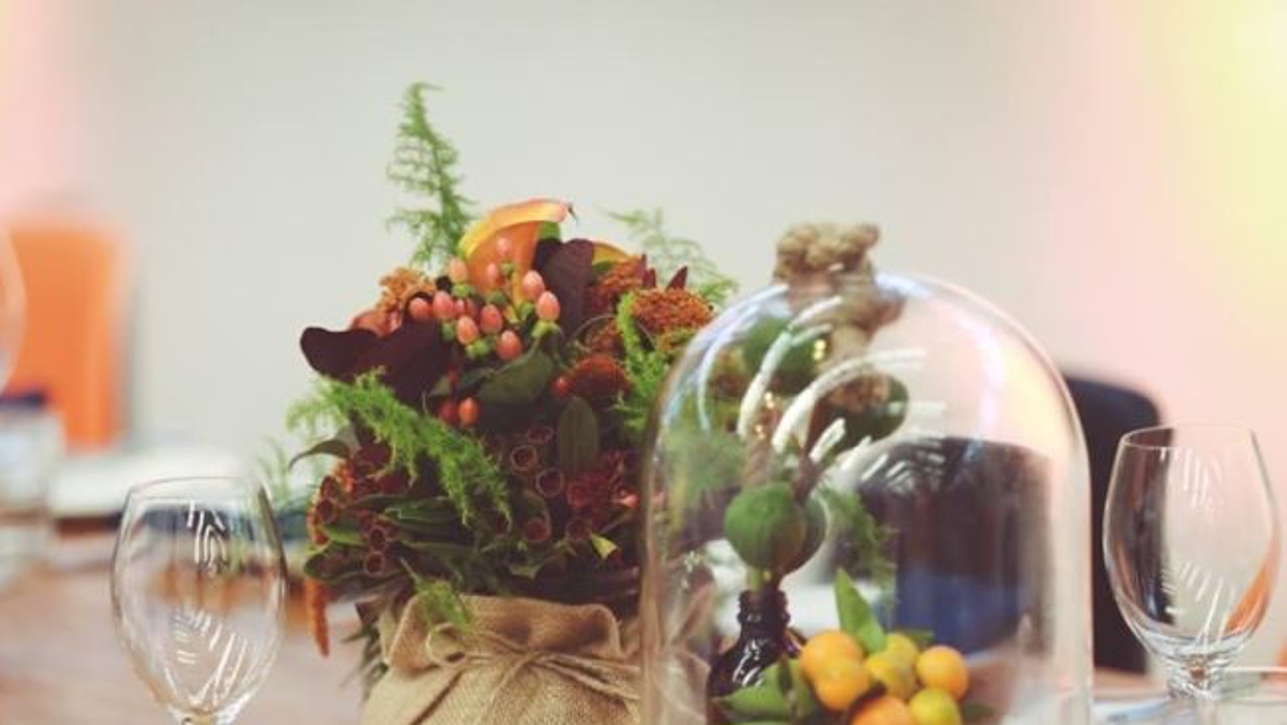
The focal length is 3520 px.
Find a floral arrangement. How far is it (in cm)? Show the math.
Pixel: (493, 404)
Endpoints: (374, 674), (569, 209)
Size in pixels = sqrt((569 - 374)^2 + (674 - 209)^2) = 504 px
Physical size: about 23.0 cm
Depth = focal length * physical size / size in pixels = 3520 * 23.0 / 504 = 160.6 cm
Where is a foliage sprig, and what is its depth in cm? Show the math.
Pixel: (429, 183)
Endpoints: (414, 84), (439, 265)
Size in pixels = sqrt((439 - 414)^2 + (265 - 84)^2) = 183 px
Physical size: about 8.7 cm
Depth = focal length * physical size / size in pixels = 3520 * 8.7 / 183 = 167.3 cm
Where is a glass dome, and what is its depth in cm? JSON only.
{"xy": [862, 626], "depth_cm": 143.6}
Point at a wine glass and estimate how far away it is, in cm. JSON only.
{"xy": [203, 612], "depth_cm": 159.1}
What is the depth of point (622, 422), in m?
1.600
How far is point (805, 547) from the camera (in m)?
1.490
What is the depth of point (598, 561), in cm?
161.8
